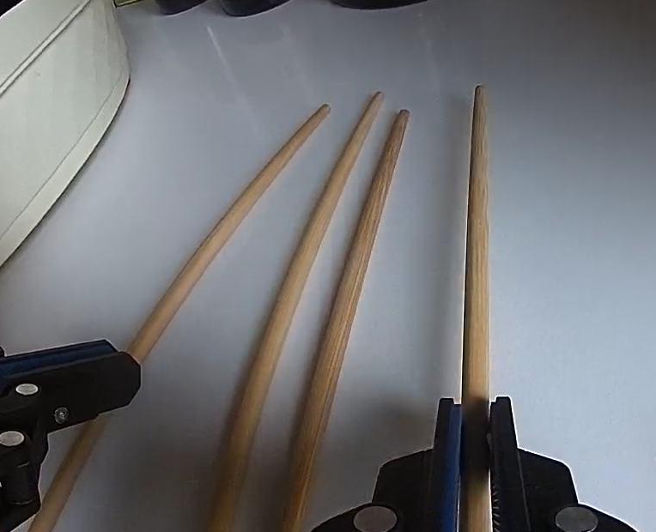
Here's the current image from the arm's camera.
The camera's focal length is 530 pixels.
At what distance from the camera does the spot at pixel 446,168 appear?
194 mm.

What's the depth to the spot at pixel 626,226?
154 mm.

What is the distance between the camera and the spot at pixel 633,187?
163 mm.

Tell me the distance from the viewpoint to the spot at pixel 252,72.
287 mm.

Tell me if the spot at pixel 324,294 is nearer to the camera than 140 mm. (Y/N)
N.

